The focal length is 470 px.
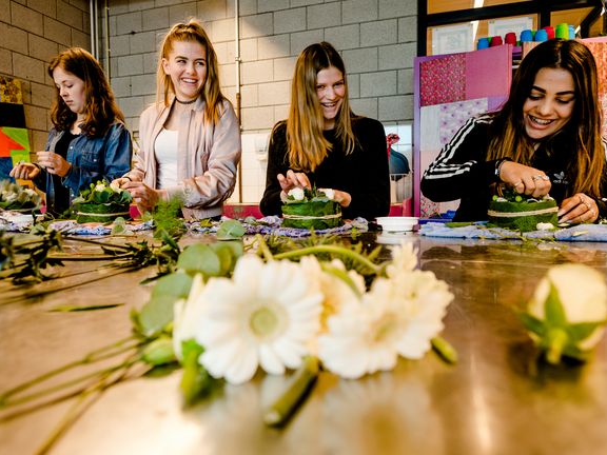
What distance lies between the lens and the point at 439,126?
3.22m

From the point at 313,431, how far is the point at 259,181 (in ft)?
12.6

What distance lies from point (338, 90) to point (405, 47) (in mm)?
1763

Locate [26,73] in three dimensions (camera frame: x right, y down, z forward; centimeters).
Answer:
(-220, -123, 374)

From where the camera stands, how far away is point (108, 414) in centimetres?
25

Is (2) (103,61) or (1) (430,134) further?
(2) (103,61)

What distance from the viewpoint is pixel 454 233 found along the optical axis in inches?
47.7

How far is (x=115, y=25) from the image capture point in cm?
445

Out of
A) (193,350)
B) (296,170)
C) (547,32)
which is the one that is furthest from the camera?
(547,32)

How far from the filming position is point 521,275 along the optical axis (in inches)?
27.2

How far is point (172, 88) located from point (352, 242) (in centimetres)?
154

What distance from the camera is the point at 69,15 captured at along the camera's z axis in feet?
13.9

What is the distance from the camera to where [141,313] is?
33 centimetres

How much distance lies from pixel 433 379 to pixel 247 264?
14 cm

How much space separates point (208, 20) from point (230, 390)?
4368mm

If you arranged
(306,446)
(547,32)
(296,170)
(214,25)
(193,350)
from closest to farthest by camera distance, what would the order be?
(306,446) → (193,350) → (296,170) → (547,32) → (214,25)

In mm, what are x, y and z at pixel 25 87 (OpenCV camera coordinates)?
(-2189, -1101, 3708)

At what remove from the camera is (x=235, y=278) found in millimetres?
262

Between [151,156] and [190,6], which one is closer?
[151,156]

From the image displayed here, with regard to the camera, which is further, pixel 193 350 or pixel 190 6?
pixel 190 6

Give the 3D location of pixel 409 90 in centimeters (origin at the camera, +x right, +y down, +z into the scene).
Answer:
(80, -104, 360)

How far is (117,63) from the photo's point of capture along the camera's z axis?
4446 millimetres

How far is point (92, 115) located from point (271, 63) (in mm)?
1963
